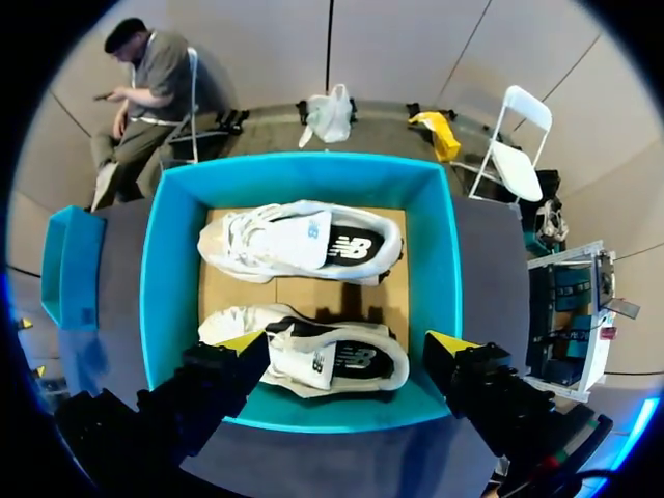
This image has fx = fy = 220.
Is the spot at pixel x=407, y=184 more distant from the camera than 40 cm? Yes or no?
No
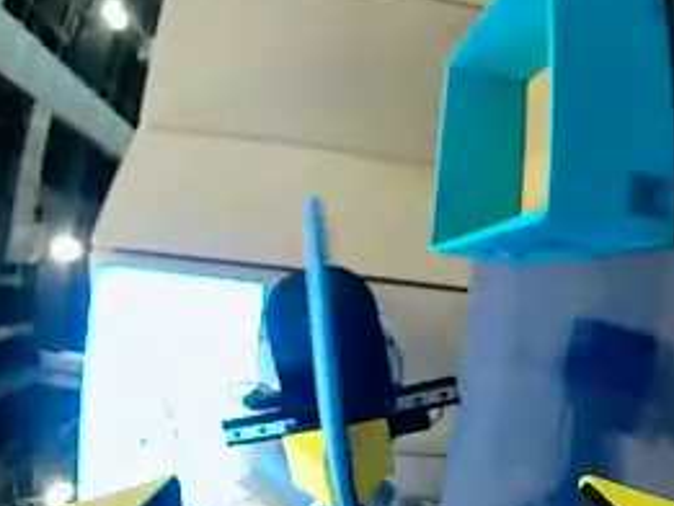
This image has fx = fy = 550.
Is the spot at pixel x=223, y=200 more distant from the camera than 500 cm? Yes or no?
No
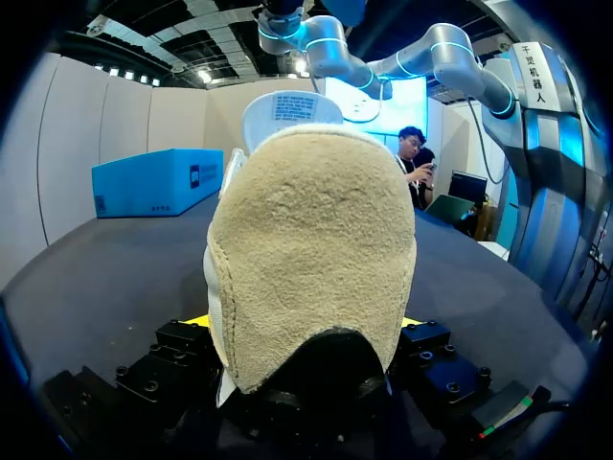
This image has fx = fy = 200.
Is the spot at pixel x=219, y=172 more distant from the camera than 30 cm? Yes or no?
Yes
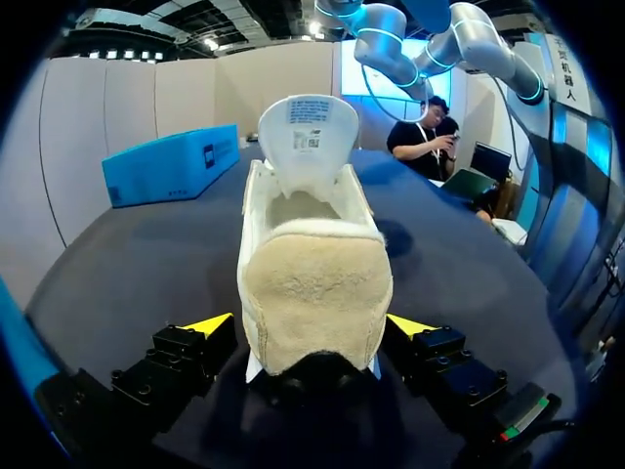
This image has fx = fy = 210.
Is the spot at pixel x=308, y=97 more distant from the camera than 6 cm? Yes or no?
Yes
